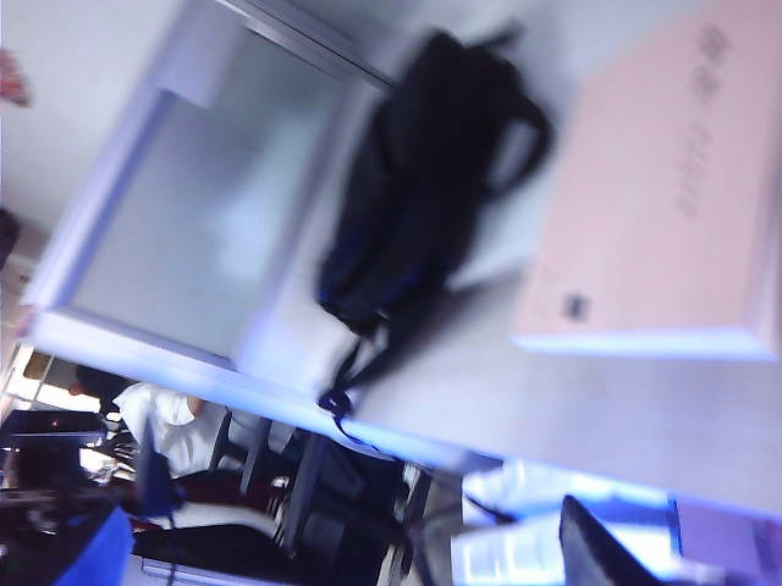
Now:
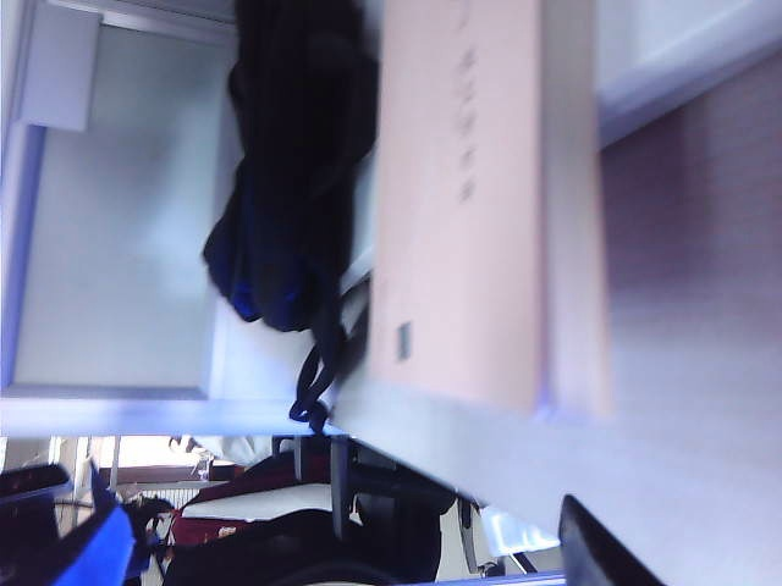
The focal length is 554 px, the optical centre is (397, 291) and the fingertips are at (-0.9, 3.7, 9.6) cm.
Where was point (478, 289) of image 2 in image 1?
[688, 263]
